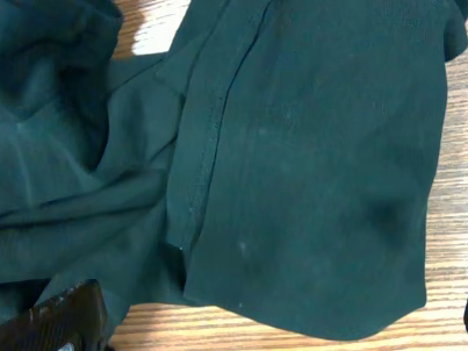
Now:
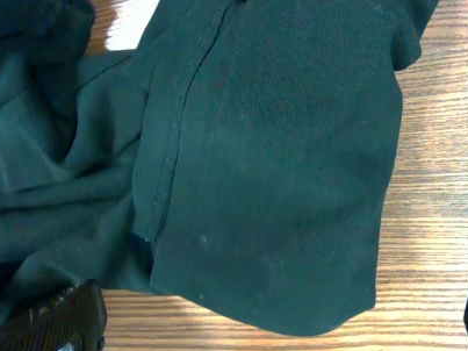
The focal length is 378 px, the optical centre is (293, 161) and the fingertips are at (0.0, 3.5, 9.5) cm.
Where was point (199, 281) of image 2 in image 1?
[237, 289]
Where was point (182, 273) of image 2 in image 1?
[219, 282]
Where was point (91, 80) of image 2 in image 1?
[122, 85]
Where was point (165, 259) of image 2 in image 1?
[201, 268]
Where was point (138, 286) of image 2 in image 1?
[171, 298]
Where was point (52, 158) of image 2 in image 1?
[84, 166]
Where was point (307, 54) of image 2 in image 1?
[356, 46]
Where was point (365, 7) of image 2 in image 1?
out of view
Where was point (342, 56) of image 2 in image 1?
[393, 47]
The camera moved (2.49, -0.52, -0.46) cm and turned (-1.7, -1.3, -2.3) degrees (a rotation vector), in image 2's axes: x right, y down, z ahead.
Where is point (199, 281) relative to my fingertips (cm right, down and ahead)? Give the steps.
Same point in image 1: (237, 289)
Lens distortion: small
With the camera's turn undone = (237, 289) rotated by (1.7, 1.3, 2.3) degrees = (241, 274)
Disparity in x = 241 - 199 = 42 px
Pixels from centre = 241 - 293 = -52 px
Depth = (focal length * move right - pixels from centre * move ahead) / disparity = (378 * 2.49 - (-52) * (-0.46)) / 42 = (941.22 - 23.92) / 42 = 917.3 / 42 = 21.8 cm
Right of the camera = (x - centre x) * depth / focal length = (199 - 293) * 21.8 / 378 = -5.4 cm
Down from the camera = (y - centre y) * depth / focal length = (281 - 161) * 21.8 / 378 = 6.9 cm
Offset = (right, down, depth) - fingertips = (-5.4, 6.9, 21.8) - (0.0, 3.5, 9.5) = (-5.4, 3.4, 12.3) cm
Is that point where the fingertips would close? no
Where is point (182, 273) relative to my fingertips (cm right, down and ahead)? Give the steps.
Same point in image 1: (219, 282)
Lens distortion: small
With the camera's turn undone = (219, 282) rotated by (1.7, 1.3, 2.3) degrees = (224, 266)
Disparity in x = 224 - 182 = 42 px
Pixels from centre = 224 - 293 = -69 px
Depth = (focal length * move right - pixels from centre * move ahead) / disparity = (378 * 2.49 - (-69) * (-0.46)) / 42 = (941.22 - 31.74) / 42 = 909.48 / 42 = 21.7 cm
Right of the camera = (x - centre x) * depth / focal length = (182 - 293) * 21.7 / 378 = -6.4 cm
Down from the camera = (y - centre y) * depth / focal length = (273 - 161) * 21.7 / 378 = 6.4 cm
Offset = (right, down, depth) - fingertips = (-6.4, 6.4, 21.7) - (0.0, 3.5, 9.5) = (-6.4, 2.9, 12.2) cm
Is that point where the fingertips would close? no
